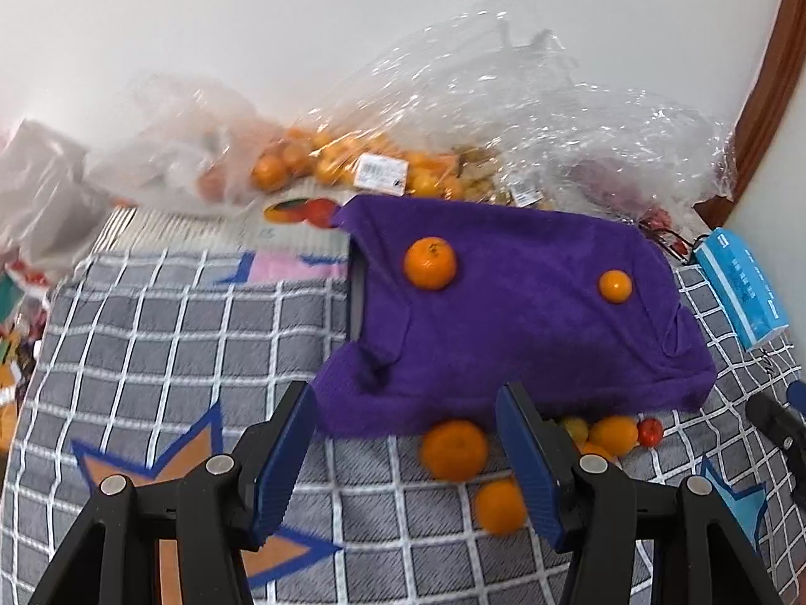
Q: What's the actual width across the large orange at (431,262) in centimetres? Reply in plain English.
A: For the large orange at (431,262), the width is 4.3 centimeters.
Q: Distance between the large orange at (431,262) and the purple towel at (525,312) please
Use centimetres. Reply in plain English.
A: The Euclidean distance from the large orange at (431,262) to the purple towel at (525,312) measures 9.5 centimeters.
Q: How far off is the large orange at (431,262) from whoever took this picture in centimetres? Reply in plain English.
A: The photo places the large orange at (431,262) at a depth of 30.0 centimeters.
